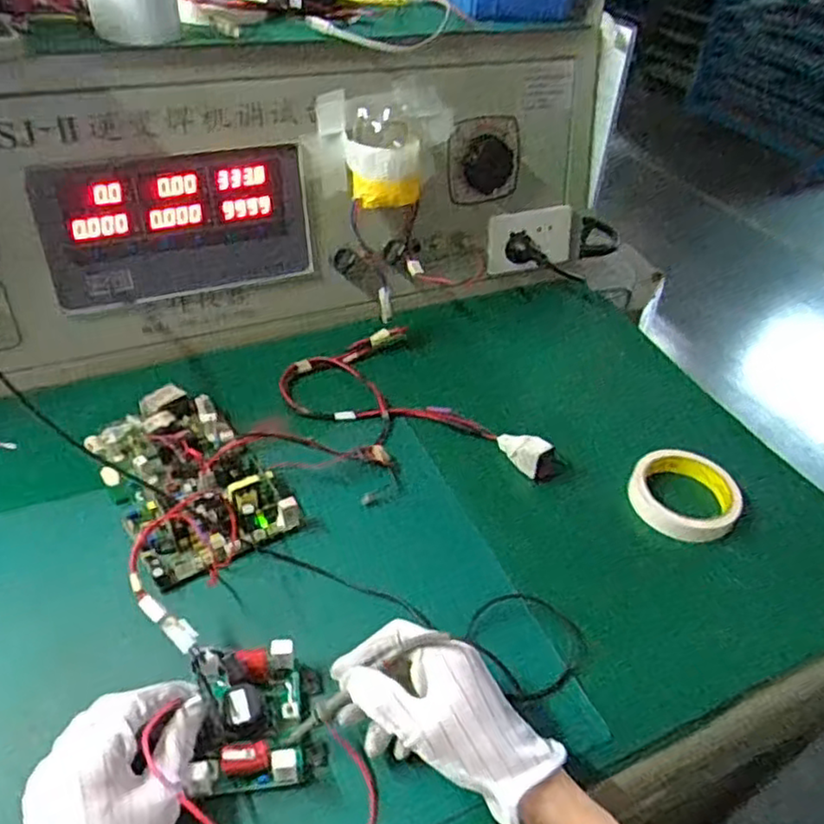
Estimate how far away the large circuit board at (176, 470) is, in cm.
59.7
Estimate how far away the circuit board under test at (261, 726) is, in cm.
44.7
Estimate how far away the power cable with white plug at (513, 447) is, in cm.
67.1
